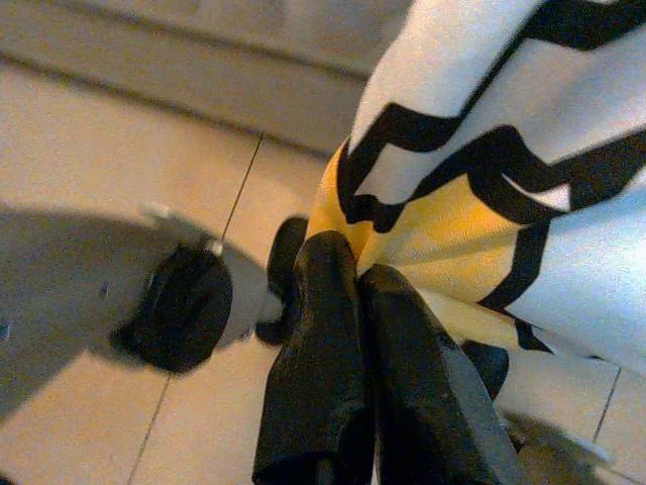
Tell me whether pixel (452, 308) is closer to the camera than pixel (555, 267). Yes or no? No
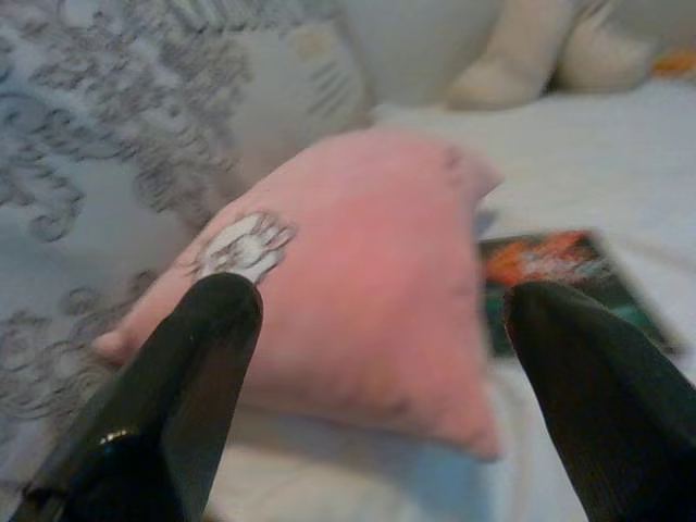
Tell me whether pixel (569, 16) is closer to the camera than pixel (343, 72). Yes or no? No
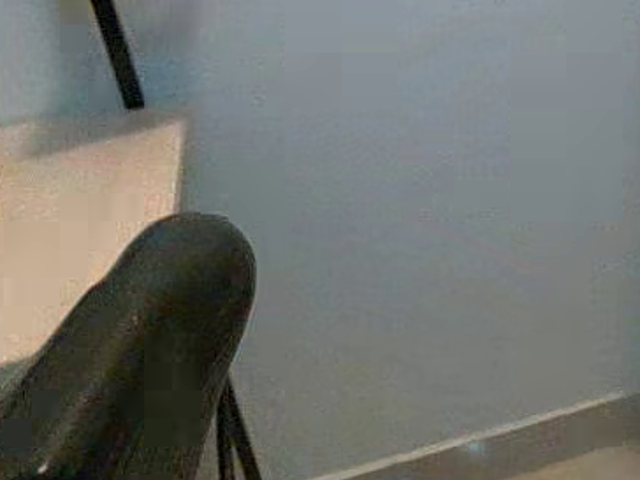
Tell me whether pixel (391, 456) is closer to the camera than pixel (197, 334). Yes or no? No
